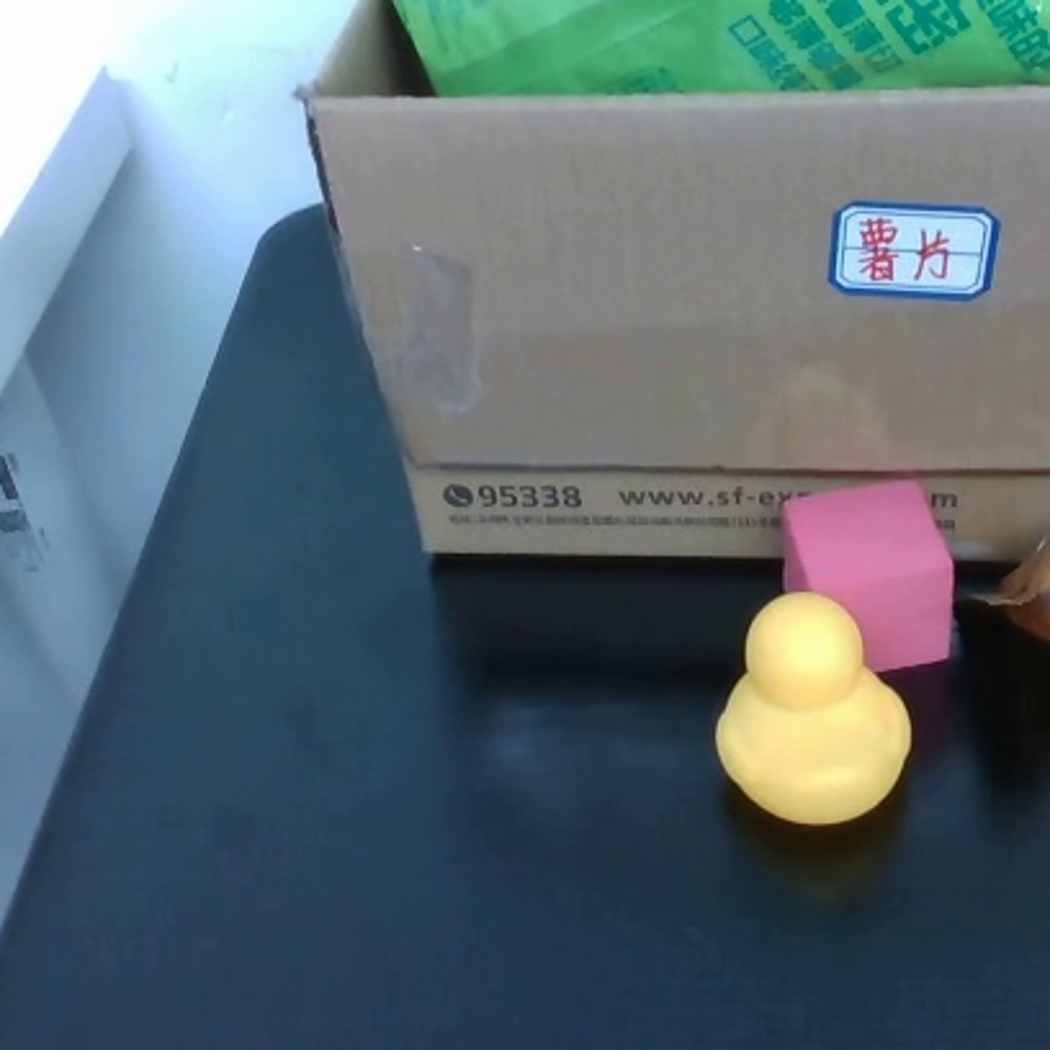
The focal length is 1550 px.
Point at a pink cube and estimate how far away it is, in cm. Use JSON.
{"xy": [860, 546], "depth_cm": 39.2}
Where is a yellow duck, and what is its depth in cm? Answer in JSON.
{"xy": [809, 734], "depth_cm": 36.4}
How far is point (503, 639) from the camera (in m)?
0.422
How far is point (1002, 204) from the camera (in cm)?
34.4
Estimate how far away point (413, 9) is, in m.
0.369
